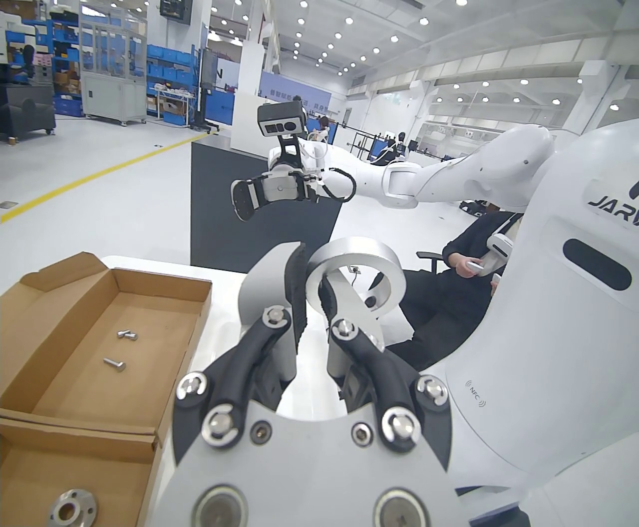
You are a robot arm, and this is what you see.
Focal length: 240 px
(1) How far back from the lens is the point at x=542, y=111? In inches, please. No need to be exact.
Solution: Maybe 189 in.
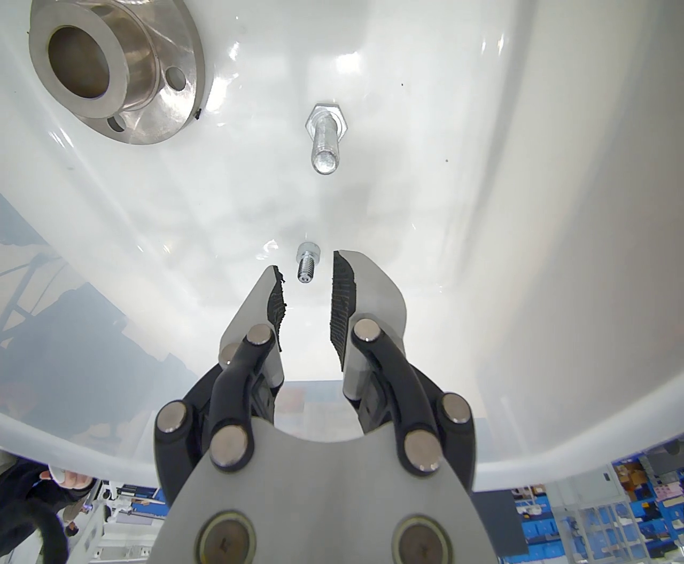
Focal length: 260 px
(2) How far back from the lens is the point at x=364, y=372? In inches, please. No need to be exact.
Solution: Maybe 3 in.
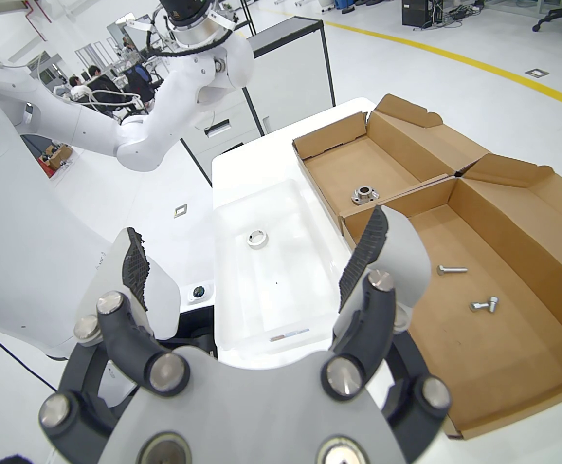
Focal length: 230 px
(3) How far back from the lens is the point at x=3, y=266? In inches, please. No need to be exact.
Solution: Maybe 10 in.
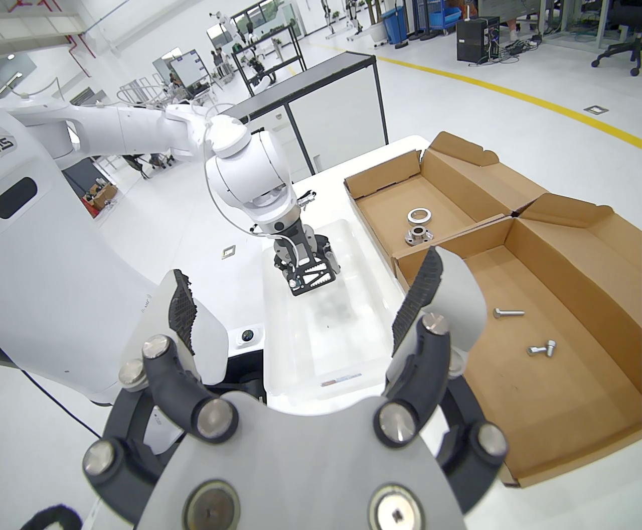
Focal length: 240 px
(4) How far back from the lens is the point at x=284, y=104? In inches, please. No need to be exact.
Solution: Maybe 36 in.
